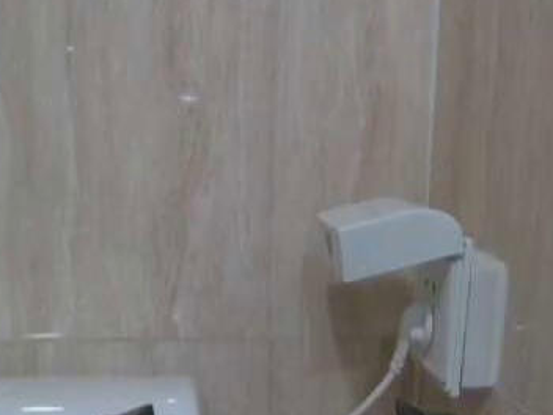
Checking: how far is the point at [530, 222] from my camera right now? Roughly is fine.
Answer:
The point at [530, 222] sits about 18 in away.
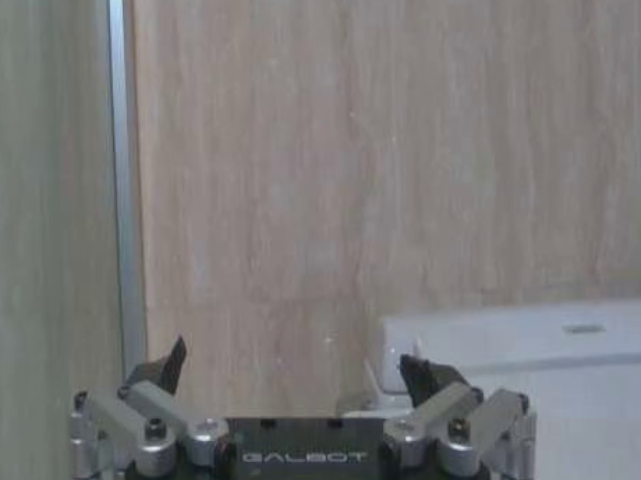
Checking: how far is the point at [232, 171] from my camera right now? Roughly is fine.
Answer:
The point at [232, 171] sits about 28 in away.
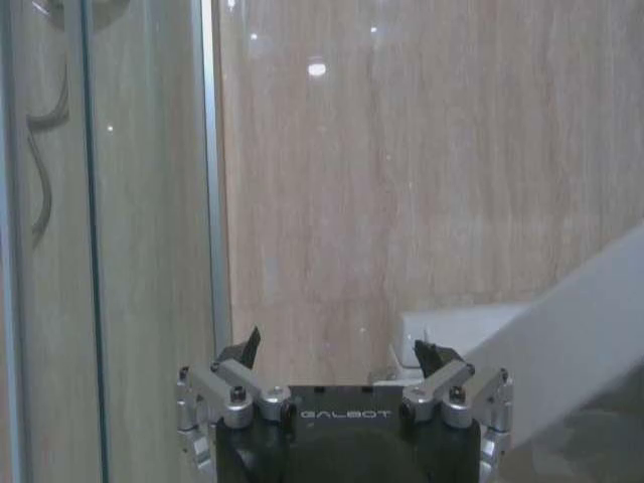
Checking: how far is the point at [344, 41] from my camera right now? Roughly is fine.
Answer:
The point at [344, 41] sits about 29 in away.
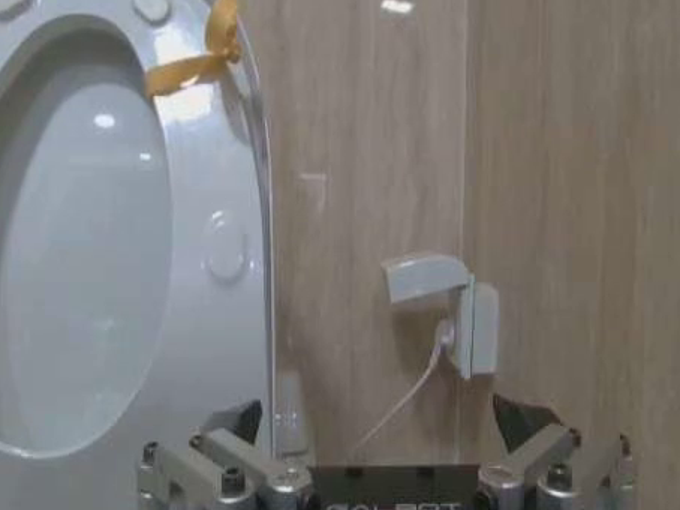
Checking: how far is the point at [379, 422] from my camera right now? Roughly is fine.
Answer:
The point at [379, 422] sits about 28 in away.
